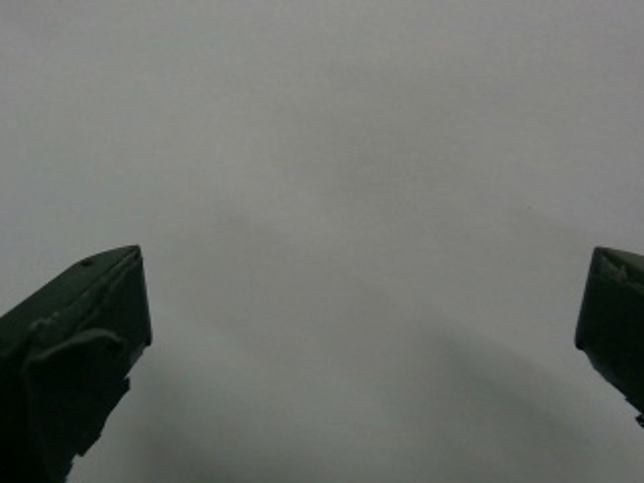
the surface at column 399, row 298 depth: 14cm
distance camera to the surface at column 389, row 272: 14cm
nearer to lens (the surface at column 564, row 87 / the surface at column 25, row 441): the surface at column 25, row 441
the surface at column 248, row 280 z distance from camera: 15cm
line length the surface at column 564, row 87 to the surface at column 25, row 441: 19cm
